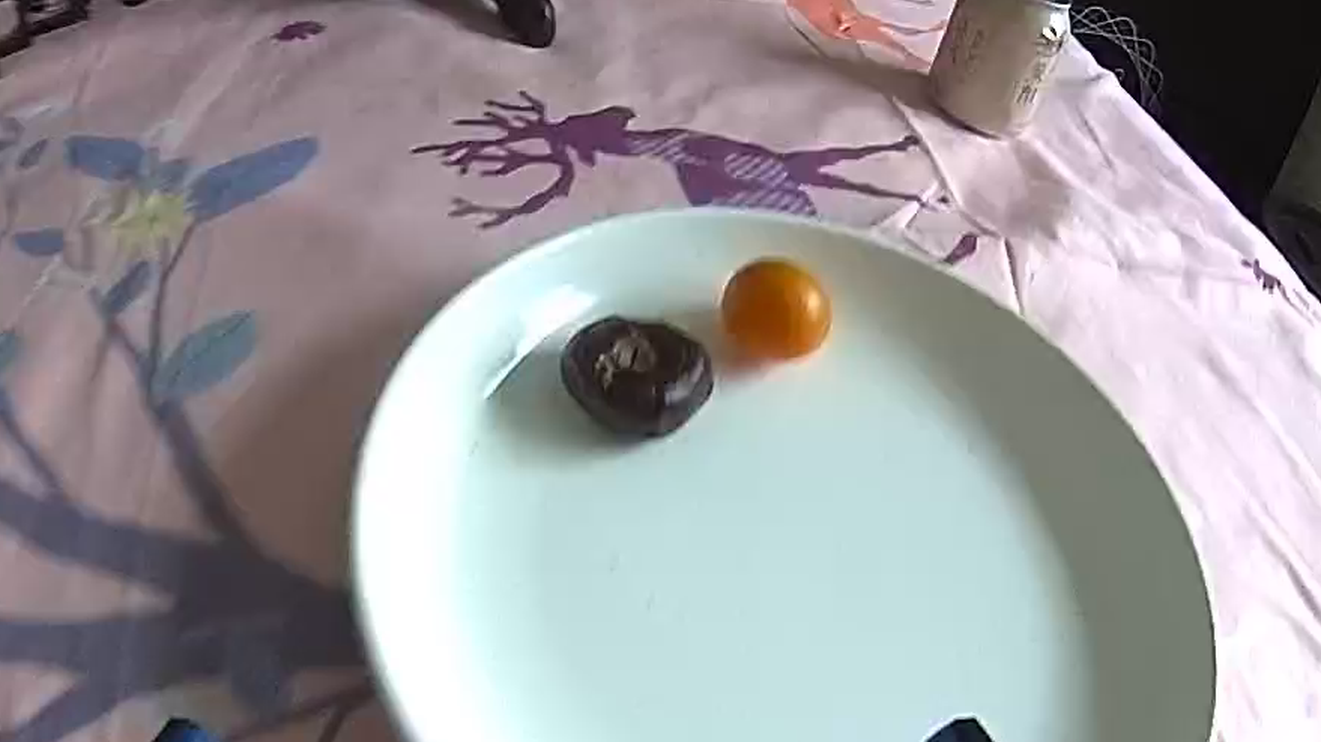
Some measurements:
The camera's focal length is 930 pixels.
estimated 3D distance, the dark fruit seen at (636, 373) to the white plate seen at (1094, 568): 0.16 metres
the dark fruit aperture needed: 0.04 metres
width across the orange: 0.04 metres
